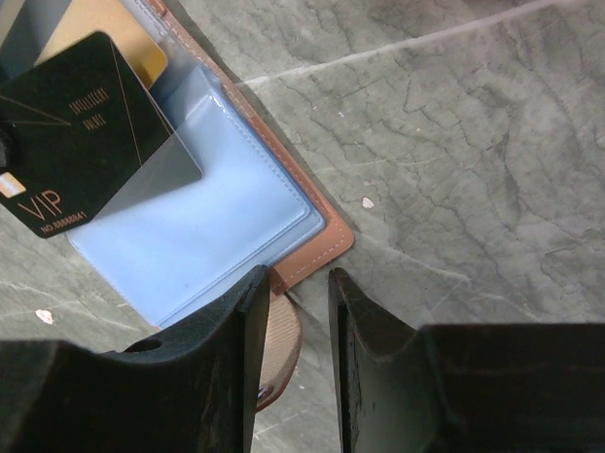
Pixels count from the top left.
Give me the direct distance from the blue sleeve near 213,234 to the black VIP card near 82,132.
About 5.7cm, straight-line.
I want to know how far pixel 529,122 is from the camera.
Its depth is about 11.6cm.
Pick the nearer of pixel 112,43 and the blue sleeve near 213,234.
Pretty sure it's pixel 112,43.
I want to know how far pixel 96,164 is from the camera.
Depth: 14.0cm.
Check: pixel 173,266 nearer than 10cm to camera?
nope
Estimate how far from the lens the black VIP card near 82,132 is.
I'd estimate 13.2cm.
